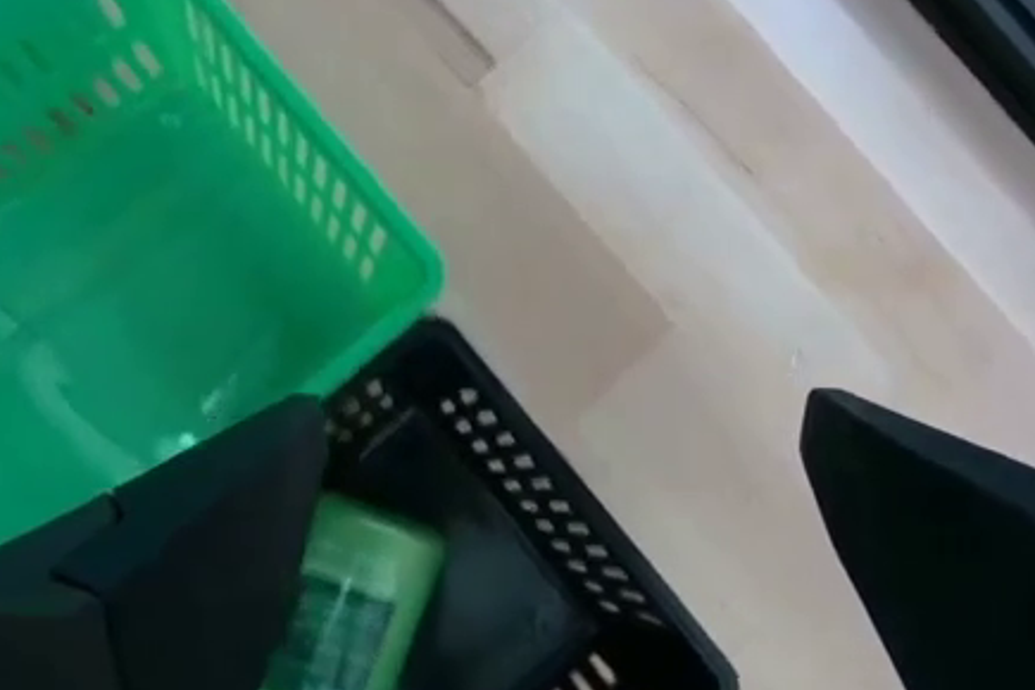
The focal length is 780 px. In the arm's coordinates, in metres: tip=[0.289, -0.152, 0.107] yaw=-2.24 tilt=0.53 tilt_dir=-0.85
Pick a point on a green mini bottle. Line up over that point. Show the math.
Green mini bottle: pixel (334, 617)
Spot straight below the gripper: (524, 434)
Error right in the picture ≈ -0.044 m
Error up in the picture ≈ -0.043 m
Picture right, in the arm's axes = (cos(yaw), sin(yaw)) = (cos(-2.24), sin(-2.24)) = (-0.620, -0.784)
Picture up, in the arm's axes = (-sin(yaw), cos(yaw)) = (0.784, -0.620)
Move = error right · picture right + error up · picture up = -0.044 · (-0.620, -0.784) + (-0.043) · (0.784, -0.620) = (-0.006, 0.061) m
Goal = tip + move = (0.289, -0.152) + (-0.006, 0.061) = (0.283, -0.091) m
Distance to move = √((-0.006)² + 0.061²) = 0.061 m
Lined up before moving (within 0.02 m)? 0.061 ≥ 0.02, so no
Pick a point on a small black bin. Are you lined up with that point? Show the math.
Small black bin: pixel (536, 534)
Spot straight below the gripper: (524, 434)
Error right in the picture ≈ 0.009 m
Error up in the picture ≈ -0.027 m
Picture right, in the arm's axes = (cos(yaw), sin(yaw)) = (cos(-2.24), sin(-2.24)) = (-0.620, -0.784)
Picture up, in the arm's axes = (-sin(yaw), cos(yaw)) = (0.784, -0.620)
Move = error right · picture right + error up · picture up = 0.009 · (-0.620, -0.784) + (-0.027) · (0.784, -0.620) = (-0.027, 0.010) m
Goal = tip + move = (0.289, -0.152) + (-0.027, 0.010) = (0.262, -0.142) m
Distance to move = √((-0.027)² + 0.010²) = 0.029 m
Lined up (within 0.02 m)? 0.029 ≥ 0.02, so no
